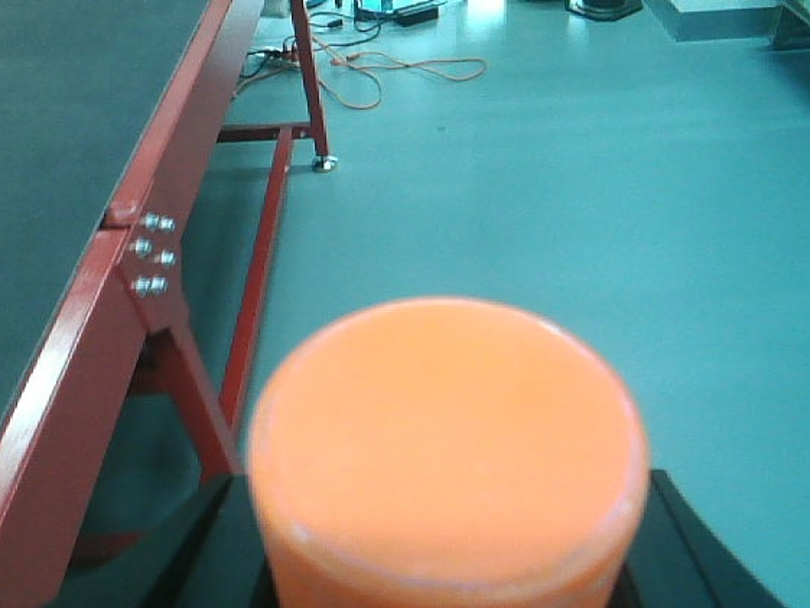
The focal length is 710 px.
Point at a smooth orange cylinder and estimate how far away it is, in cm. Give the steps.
Pixel: (448, 435)
Edges: (251, 495), (647, 495)
Size in pixels = 647 - 251 = 396 px
True size: about 4.6 cm
Depth = focal length * true size / size in pixels = 710 * 4.6 / 396 = 8.2 cm
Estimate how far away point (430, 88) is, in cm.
247.6
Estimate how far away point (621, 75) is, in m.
2.484
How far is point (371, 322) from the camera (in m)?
0.103
